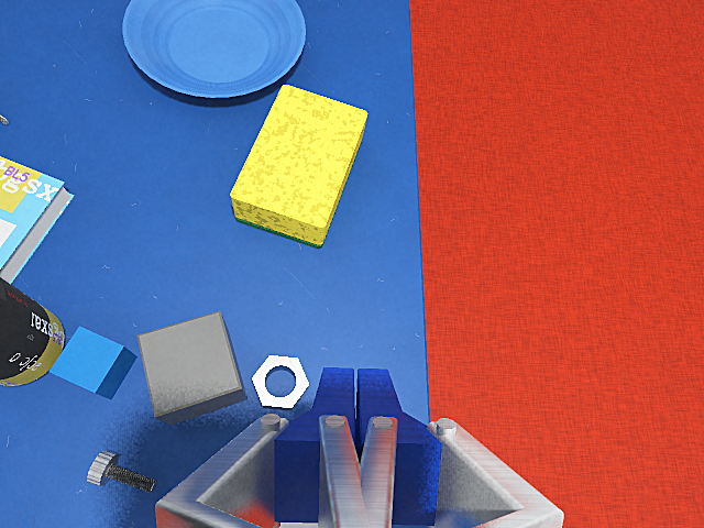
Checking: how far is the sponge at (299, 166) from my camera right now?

approx. 0.367m

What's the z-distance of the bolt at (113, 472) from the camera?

approx. 0.304m

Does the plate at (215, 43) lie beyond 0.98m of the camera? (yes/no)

no

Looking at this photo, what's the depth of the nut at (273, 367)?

approx. 0.335m

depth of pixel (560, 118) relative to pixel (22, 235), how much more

approx. 1.081m

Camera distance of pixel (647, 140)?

approx. 1.432m

